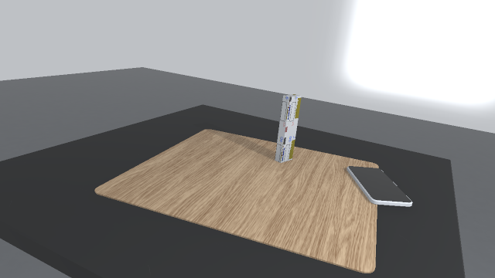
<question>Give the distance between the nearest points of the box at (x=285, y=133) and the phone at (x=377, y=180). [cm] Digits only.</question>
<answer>11.4</answer>
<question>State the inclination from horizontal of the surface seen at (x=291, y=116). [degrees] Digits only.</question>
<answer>89</answer>
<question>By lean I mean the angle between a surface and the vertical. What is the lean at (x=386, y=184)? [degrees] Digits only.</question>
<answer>90</answer>
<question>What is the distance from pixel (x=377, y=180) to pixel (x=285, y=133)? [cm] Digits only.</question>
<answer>19.6</answer>
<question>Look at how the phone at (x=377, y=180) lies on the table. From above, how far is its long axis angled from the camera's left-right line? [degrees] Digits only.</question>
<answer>88</answer>
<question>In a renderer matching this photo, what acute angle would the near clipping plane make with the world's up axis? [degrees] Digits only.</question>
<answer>18</answer>
